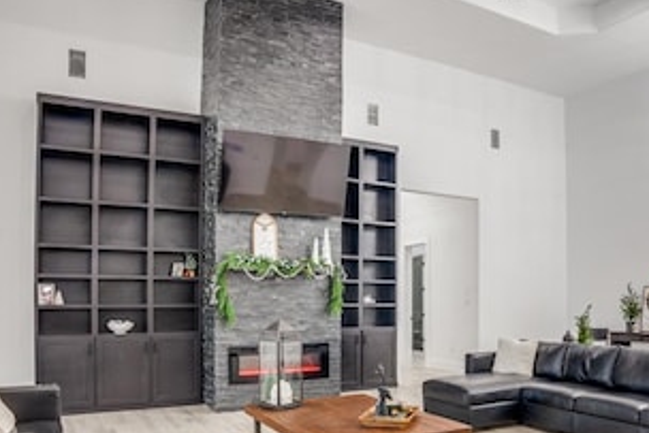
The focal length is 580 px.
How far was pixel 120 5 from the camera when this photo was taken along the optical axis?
23.2ft

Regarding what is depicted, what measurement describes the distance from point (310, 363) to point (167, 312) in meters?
1.71

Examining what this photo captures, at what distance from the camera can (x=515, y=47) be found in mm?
8195

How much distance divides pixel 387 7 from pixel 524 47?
2178 mm

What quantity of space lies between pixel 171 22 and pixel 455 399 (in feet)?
17.1

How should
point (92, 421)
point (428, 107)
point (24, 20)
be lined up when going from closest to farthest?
1. point (92, 421)
2. point (24, 20)
3. point (428, 107)

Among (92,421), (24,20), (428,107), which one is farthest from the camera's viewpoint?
(428,107)

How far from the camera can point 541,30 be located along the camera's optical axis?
300 inches

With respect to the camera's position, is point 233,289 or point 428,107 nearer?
point 233,289

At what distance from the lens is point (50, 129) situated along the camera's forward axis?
6.56 meters

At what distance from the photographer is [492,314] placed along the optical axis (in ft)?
28.8

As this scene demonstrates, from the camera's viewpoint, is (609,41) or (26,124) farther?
(609,41)

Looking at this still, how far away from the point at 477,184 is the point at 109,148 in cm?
513

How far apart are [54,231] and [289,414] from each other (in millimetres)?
3789

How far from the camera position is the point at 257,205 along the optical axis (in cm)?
657

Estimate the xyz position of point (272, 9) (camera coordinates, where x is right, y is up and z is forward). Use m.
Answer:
(-0.51, 2.19, 6.93)

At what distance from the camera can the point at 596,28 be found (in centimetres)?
766

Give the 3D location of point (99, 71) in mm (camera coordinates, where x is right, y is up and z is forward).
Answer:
(-2328, 1463, 6864)

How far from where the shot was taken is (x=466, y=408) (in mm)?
4901

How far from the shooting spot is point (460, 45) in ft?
27.0

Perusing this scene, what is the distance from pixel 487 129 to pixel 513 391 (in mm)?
5124

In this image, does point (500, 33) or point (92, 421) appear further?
point (500, 33)

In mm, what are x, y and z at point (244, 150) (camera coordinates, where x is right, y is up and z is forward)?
(-801, 647, 6524)
